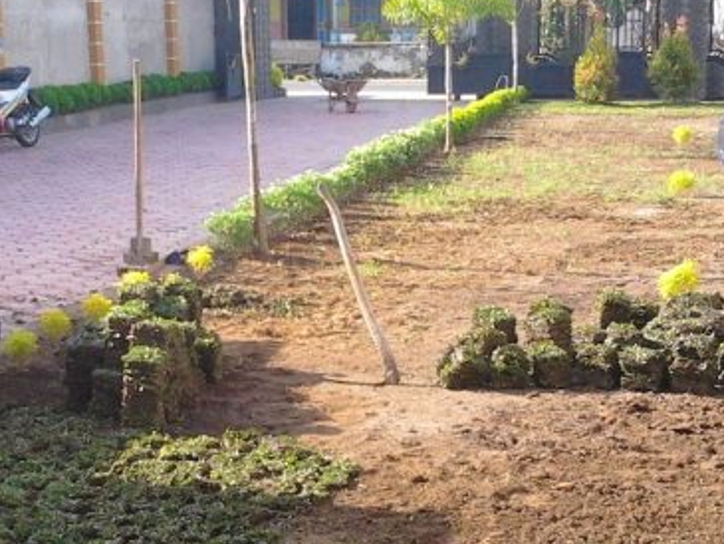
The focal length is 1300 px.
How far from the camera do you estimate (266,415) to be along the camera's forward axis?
5799 millimetres

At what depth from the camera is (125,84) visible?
2408 centimetres

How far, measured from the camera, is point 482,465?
4997 mm

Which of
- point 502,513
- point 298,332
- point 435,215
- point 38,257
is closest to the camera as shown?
point 502,513

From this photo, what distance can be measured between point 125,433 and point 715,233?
6460 millimetres

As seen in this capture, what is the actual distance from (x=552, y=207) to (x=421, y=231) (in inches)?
68.0

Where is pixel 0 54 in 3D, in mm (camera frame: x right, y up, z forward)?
(-5339, 3211, 19315)

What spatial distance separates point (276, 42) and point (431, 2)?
22729mm

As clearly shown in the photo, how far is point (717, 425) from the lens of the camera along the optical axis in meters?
5.42

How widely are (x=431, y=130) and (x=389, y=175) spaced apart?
317cm

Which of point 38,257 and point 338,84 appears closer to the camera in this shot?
point 38,257

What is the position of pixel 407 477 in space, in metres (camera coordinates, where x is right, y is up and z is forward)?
(0.17, -0.78, 4.90)

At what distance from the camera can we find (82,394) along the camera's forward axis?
19.3ft

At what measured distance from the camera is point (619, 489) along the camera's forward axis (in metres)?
4.70

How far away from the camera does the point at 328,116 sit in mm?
24413

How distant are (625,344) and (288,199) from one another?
199 inches

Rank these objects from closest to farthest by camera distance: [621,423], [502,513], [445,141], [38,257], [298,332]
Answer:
[502,513]
[621,423]
[298,332]
[38,257]
[445,141]

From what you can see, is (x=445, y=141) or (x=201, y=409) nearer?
(x=201, y=409)

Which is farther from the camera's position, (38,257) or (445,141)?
(445,141)

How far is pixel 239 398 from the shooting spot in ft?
20.0

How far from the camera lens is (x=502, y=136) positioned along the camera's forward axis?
1985cm

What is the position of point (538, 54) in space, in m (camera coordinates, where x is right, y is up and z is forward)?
(3.91, 4.81, 28.79)

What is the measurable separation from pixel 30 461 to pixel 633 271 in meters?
5.13
